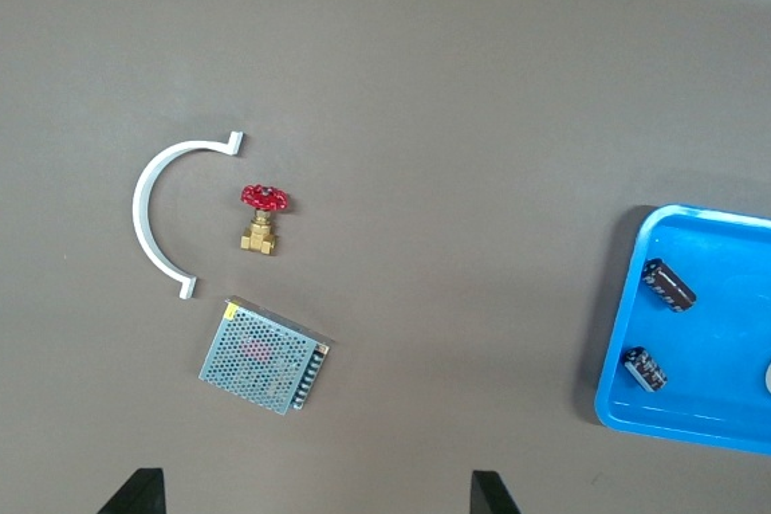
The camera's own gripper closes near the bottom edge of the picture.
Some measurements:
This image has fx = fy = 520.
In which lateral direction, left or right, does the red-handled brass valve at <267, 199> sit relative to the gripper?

Left

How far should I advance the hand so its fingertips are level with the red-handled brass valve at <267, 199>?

408 mm

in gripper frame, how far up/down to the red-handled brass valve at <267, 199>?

138 mm up

